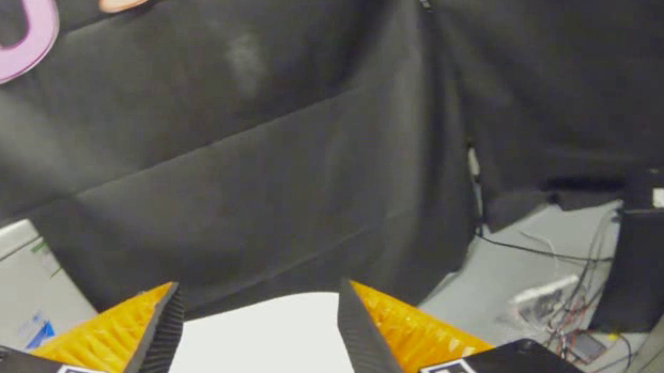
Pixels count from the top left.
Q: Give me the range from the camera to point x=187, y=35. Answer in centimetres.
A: 59.1 centimetres.
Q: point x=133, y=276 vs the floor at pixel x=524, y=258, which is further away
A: The floor at pixel x=524, y=258.
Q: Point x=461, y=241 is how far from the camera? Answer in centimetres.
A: 102.7 centimetres.
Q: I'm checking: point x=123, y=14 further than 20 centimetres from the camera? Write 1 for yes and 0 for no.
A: 1
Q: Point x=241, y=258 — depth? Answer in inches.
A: 29.1 inches.
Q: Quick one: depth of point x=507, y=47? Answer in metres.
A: 0.806 metres.
